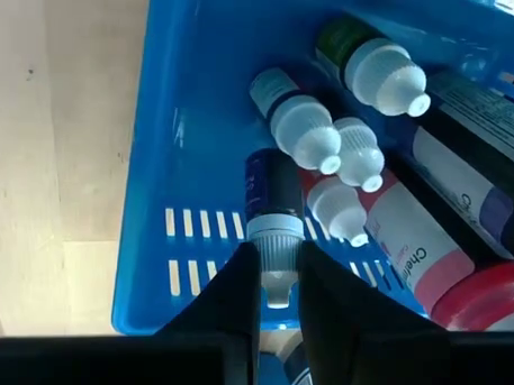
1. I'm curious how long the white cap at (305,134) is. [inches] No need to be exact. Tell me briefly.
The estimate for the length of the white cap at (305,134) is 1 in.
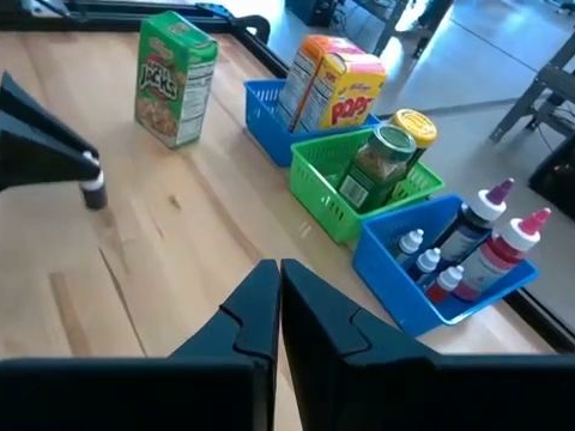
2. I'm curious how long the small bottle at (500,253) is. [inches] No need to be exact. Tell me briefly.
The estimate for the length of the small bottle at (500,253) is 5 in.
